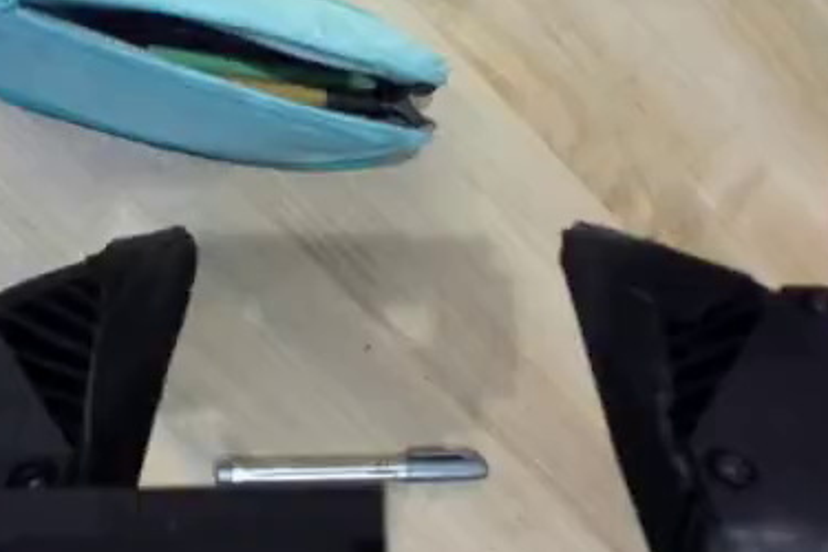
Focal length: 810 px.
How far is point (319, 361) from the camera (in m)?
0.422
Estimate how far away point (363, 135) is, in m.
0.351
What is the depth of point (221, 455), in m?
0.410
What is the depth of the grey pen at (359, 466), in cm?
42.4
